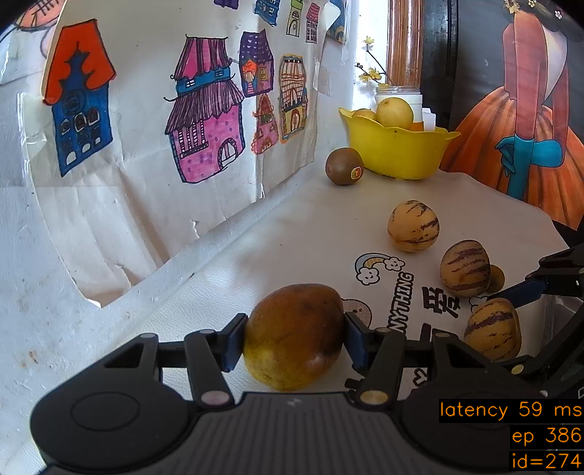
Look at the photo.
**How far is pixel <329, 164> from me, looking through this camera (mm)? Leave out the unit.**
379

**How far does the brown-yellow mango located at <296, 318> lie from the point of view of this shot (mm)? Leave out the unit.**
121

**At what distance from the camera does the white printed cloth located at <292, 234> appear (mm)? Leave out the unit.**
278

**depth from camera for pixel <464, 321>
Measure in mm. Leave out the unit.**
186

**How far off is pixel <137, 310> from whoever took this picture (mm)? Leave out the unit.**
169

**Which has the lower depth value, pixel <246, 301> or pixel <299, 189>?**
pixel <246, 301>

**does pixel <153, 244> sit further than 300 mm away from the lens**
no

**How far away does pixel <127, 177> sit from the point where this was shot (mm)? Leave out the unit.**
133

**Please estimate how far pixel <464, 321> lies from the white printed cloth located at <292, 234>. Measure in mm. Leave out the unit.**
185

